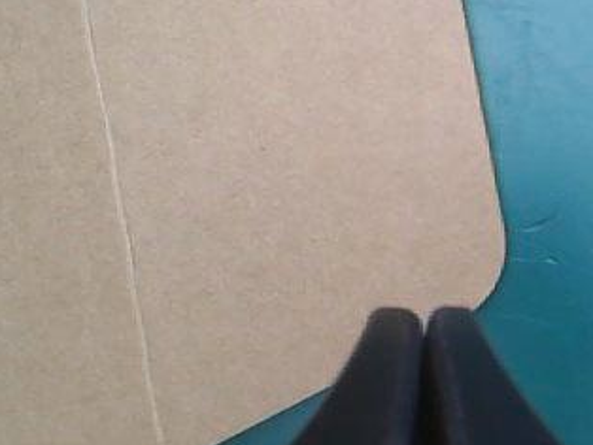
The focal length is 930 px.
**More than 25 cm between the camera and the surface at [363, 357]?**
no

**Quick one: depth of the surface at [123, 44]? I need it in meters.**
0.259 m

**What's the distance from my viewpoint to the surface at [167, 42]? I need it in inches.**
10.1 in

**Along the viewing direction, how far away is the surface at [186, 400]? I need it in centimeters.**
25.8 cm

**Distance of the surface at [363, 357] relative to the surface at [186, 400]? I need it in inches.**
6.4 in

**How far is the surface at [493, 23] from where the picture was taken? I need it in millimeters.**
233 mm

